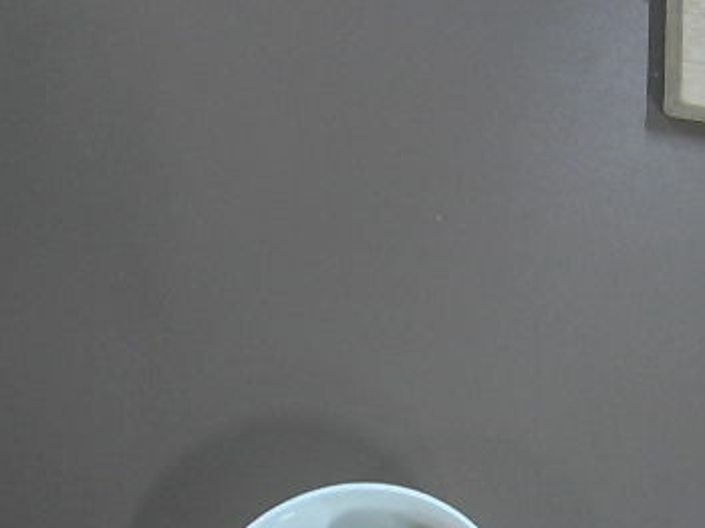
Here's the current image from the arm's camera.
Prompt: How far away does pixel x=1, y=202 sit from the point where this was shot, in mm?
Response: 370 mm

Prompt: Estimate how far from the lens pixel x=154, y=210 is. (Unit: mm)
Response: 376 mm

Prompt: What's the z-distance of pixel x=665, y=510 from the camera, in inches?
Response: 14.9 in

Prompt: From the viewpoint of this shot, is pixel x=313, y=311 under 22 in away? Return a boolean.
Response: true

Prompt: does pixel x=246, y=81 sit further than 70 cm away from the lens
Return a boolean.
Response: false

